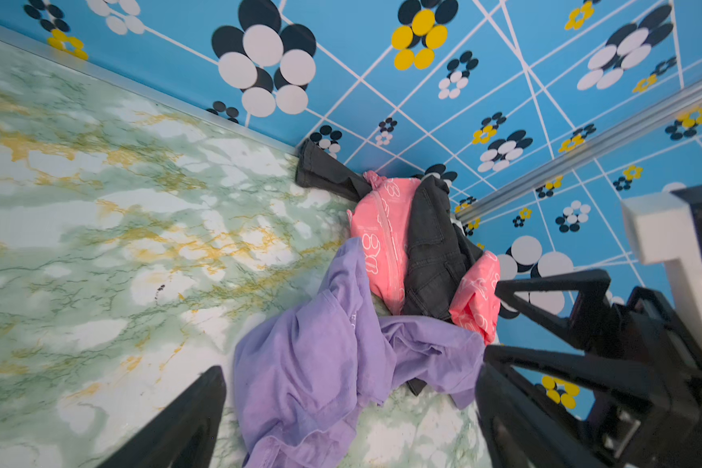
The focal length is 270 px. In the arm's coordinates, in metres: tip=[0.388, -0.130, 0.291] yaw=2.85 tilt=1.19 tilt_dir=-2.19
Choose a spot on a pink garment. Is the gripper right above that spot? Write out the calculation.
Pink garment: at (379, 217)
Spot straight below the gripper: (175, 411)
Gap right in the image: about 0.242 m
Gap up in the image: about 0.293 m
Image right, in the arm's axes = (cos(yaw), sin(yaw)) = (cos(2.85), sin(2.85)) = (-0.958, 0.287)
Image up, in the arm's axes = (-sin(yaw), cos(yaw)) = (-0.287, -0.958)
Move = gap right * image right + gap up * image up = 0.242 * (-0.958, 0.287) + 0.293 * (-0.287, -0.958) = (-0.316, -0.211) m
Target = tip + move = (0.388, -0.130) + (-0.316, -0.211) = (0.072, -0.341) m
Length of the move = sqrt((-0.316)^2 + (-0.211)^2) = 0.380 m
Lined up (within 0.02 m)? 0.380 >= 0.02, so no
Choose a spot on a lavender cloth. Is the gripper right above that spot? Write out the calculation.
Lavender cloth: at (322, 361)
Spot straight below the gripper: (175, 411)
Gap right in the image: about 0.129 m
Gap up in the image: about 0.046 m
Image right, in the arm's axes = (cos(yaw), sin(yaw)) = (cos(2.85), sin(2.85)) = (-0.958, 0.287)
Image up, in the arm's axes = (-sin(yaw), cos(yaw)) = (-0.287, -0.958)
Move = gap right * image right + gap up * image up = 0.129 * (-0.958, 0.287) + 0.046 * (-0.287, -0.958) = (-0.137, -0.007) m
Target = tip + move = (0.388, -0.130) + (-0.137, -0.007) = (0.251, -0.137) m
Length of the move = sqrt((-0.137)^2 + (-0.007)^2) = 0.137 m
Lined up (within 0.02 m)? 0.137 >= 0.02, so no
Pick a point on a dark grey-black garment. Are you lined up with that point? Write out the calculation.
Dark grey-black garment: at (322, 172)
Spot straight below the gripper: (175, 411)
Gap right in the image: about 0.128 m
Gap up in the image: about 0.358 m
Image right, in the arm's axes = (cos(yaw), sin(yaw)) = (cos(2.85), sin(2.85)) = (-0.958, 0.287)
Image up, in the arm's axes = (-sin(yaw), cos(yaw)) = (-0.287, -0.958)
Move = gap right * image right + gap up * image up = 0.128 * (-0.958, 0.287) + 0.358 * (-0.287, -0.958) = (-0.225, -0.306) m
Target = tip + move = (0.388, -0.130) + (-0.225, -0.306) = (0.163, -0.436) m
Length of the move = sqrt((-0.225)^2 + (-0.306)^2) = 0.380 m
Lined up (within 0.02 m)? 0.380 >= 0.02, so no
